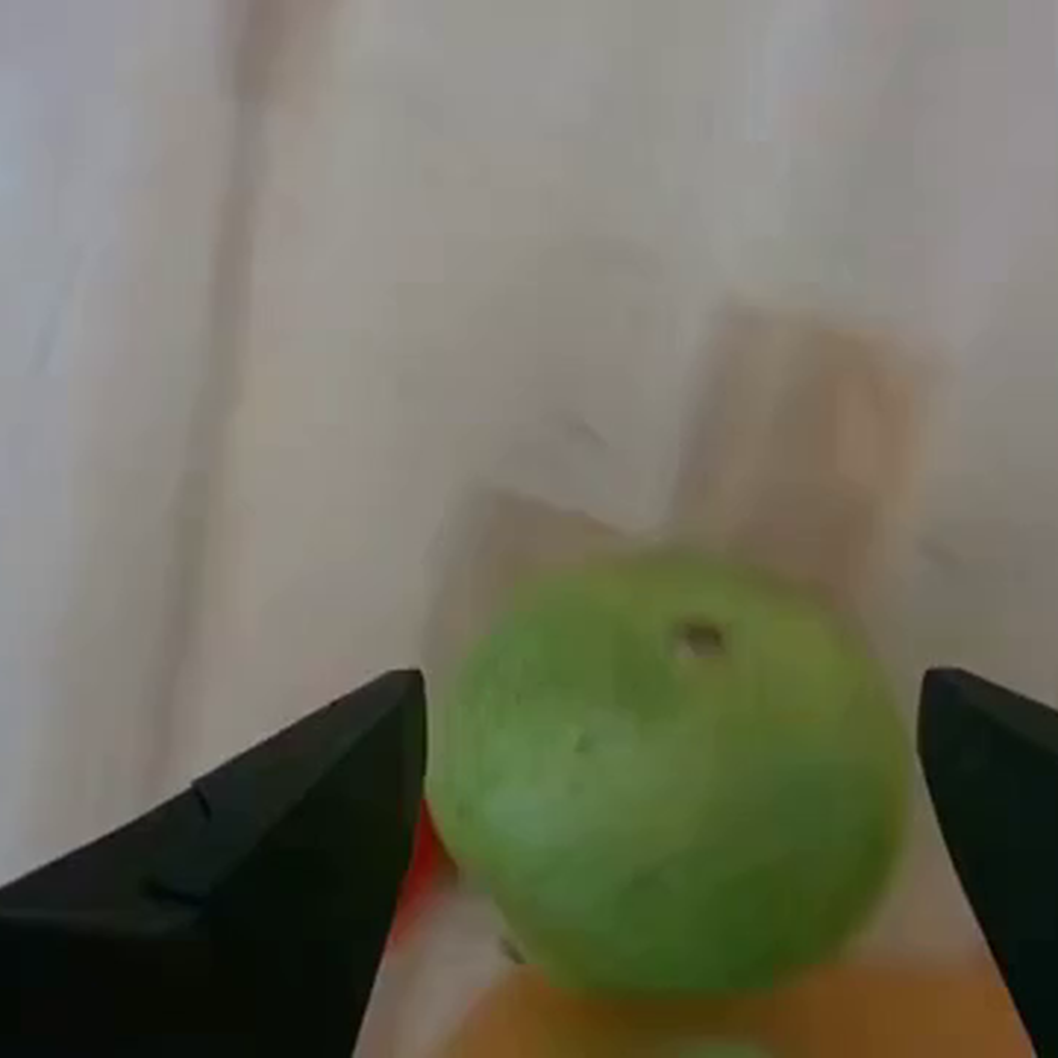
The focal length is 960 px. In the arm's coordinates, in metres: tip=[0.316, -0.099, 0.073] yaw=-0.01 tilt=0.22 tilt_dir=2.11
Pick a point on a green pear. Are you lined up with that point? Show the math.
Green pear: pixel (671, 771)
Where the gripper would land: (687, 641)
Gap right in the picture ≈ -0.002 m
Gap up in the picture ≈ -0.015 m
Picture right, in the arm's axes = (cos(yaw), sin(yaw)) = (cos(-0.01), sin(-0.01)) = (1.000, -0.010)
Picture up, in the arm's axes = (-sin(yaw), cos(yaw)) = (0.010, 1.000)
Move = gap right × picture right + gap up × picture up = -0.002 × (1.000, -0.010) + (-0.015) × (0.010, 1.000) = (-0.002, -0.015) m
Target = tip + move = (0.316, -0.099) + (-0.002, -0.015) = (0.314, -0.114) m
Length of the move = √((-0.002)² + (-0.015)²) = 0.015 m
Lined up (within 0.02 m)? 0.015 < 0.02, so yes
